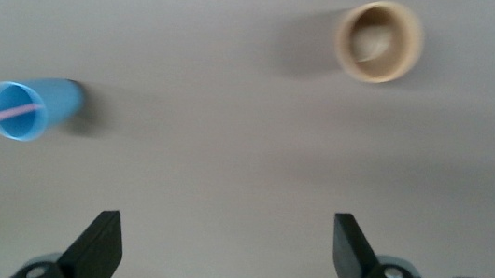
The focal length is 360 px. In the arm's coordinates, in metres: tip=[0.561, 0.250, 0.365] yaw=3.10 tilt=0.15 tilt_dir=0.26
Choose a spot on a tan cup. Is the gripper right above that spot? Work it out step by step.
Tan cup: at (378, 33)
Spot straight below the gripper: (282, 90)
Gap right in the image ≈ 0.130 m
Gap up in the image ≈ 0.080 m
Image right, in the arm's axes = (cos(yaw), sin(yaw)) = (cos(3.10), sin(3.10)) = (-0.999, 0.042)
Image up, in the arm's axes = (-sin(yaw), cos(yaw)) = (-0.042, -0.999)
Move = gap right * image right + gap up * image up = 0.130 * (-0.999, 0.042) + 0.080 * (-0.042, -0.999) = (-0.133, -0.074) m
Goal = tip + move = (0.561, 0.250) + (-0.133, -0.074) = (0.428, 0.176) m
Distance to move = sqrt((-0.133)^2 + (-0.074)^2) = 0.152 m
Lined up (within 0.02 m)? 0.152 >= 0.02, so no
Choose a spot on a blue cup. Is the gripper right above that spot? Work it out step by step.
Blue cup: at (59, 97)
Spot straight below the gripper: (282, 90)
Gap right in the image ≈ -0.309 m
Gap up in the image ≈ -0.003 m
Image right, in the arm's axes = (cos(yaw), sin(yaw)) = (cos(3.10), sin(3.10)) = (-0.999, 0.042)
Image up, in the arm's axes = (-sin(yaw), cos(yaw)) = (-0.042, -0.999)
Move = gap right * image right + gap up * image up = -0.309 * (-0.999, 0.042) + (-0.003) * (-0.042, -0.999) = (0.309, -0.010) m
Goal = tip + move = (0.561, 0.250) + (0.309, -0.010) = (0.870, 0.240) m
Distance to move = sqrt(0.309^2 + (-0.010)^2) = 0.309 m
Lined up (within 0.02 m)? 0.309 >= 0.02, so no
